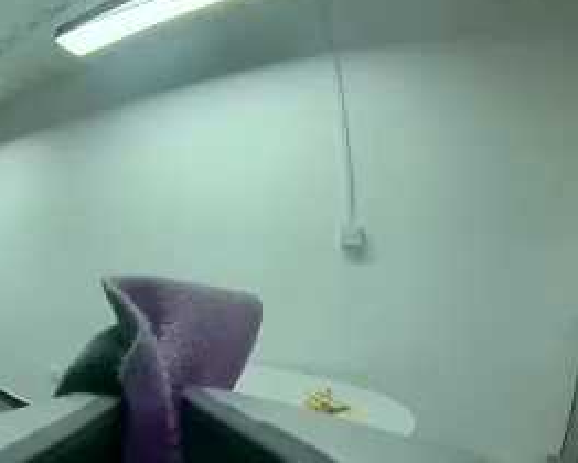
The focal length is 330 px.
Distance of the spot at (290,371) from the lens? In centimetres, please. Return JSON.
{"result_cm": 144}
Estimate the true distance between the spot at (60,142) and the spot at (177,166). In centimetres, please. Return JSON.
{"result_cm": 100}
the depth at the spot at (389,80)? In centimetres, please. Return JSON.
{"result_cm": 145}
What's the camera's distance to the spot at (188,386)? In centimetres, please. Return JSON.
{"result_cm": 10}
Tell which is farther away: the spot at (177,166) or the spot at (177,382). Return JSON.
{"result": "spot at (177,166)"}
